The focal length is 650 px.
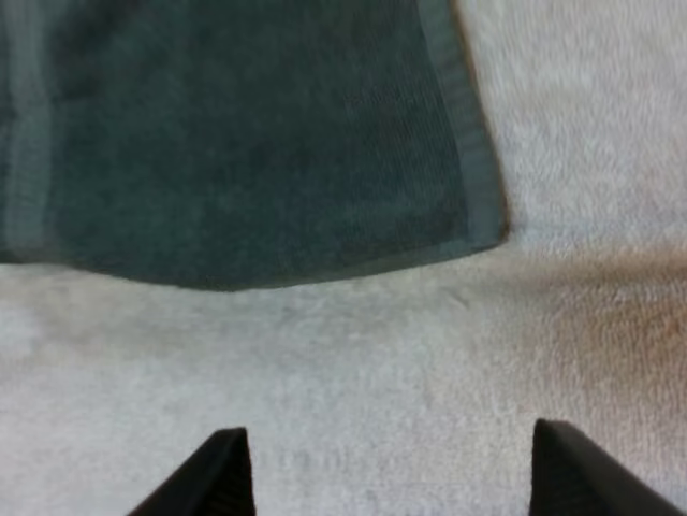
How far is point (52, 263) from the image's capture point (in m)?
0.396

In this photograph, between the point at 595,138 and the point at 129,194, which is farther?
the point at 129,194

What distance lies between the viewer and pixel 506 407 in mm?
298

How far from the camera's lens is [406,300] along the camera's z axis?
314 mm

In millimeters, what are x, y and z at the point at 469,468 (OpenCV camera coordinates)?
(55, 93, 305)

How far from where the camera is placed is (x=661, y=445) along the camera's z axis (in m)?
0.275

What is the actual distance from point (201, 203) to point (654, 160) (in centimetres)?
22.3

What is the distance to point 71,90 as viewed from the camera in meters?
0.388

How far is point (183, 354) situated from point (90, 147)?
13.2 cm

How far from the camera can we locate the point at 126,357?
1.240 ft

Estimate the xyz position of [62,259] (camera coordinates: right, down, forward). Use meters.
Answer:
(-0.172, -0.005, 0.393)

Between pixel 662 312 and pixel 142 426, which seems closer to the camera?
pixel 662 312

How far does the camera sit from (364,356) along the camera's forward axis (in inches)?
12.72

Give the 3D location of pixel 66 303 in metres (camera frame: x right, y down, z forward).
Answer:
(-0.170, 0.021, 0.394)

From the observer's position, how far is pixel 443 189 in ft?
0.999

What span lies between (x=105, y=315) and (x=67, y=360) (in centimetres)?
4.0

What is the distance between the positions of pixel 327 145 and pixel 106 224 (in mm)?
144

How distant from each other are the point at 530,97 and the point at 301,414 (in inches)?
7.47

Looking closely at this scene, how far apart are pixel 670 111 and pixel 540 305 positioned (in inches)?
3.79

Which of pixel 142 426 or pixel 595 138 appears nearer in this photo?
pixel 595 138

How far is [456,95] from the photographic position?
0.303 metres
